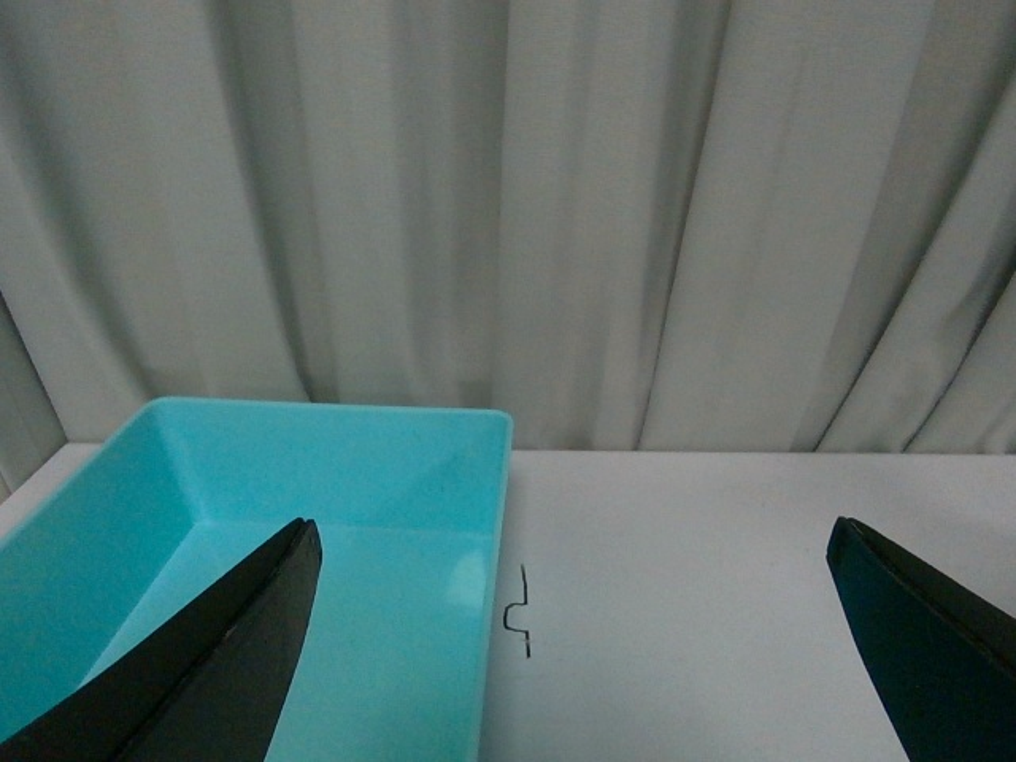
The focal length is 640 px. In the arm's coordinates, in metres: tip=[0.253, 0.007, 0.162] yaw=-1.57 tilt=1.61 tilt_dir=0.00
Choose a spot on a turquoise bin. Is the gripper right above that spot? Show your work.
Turquoise bin: pixel (208, 542)
Where the gripper would land: below the image
Offset right in the image ≈ -0.215 m
Offset up in the image ≈ 0.269 m
Image right, in the arm's axes = (cos(yaw), sin(yaw)) = (cos(-1.57), sin(-1.57)) = (0.001, -1.000)
Image up, in the arm's axes = (-sin(yaw), cos(yaw)) = (1.000, 0.001)
Move = offset right × image right + offset up × image up = -0.215 × (0.001, -1.000) + 0.269 × (1.000, 0.001) = (0.269, 0.215) m
New position = tip + move = (0.253, 0.007) + (0.269, 0.215) = (0.522, 0.222) m
Distance to move = √(0.269² + 0.215²) = 0.344 m
Lined up (within 0.02 m)? 0.344 ≥ 0.02, so no
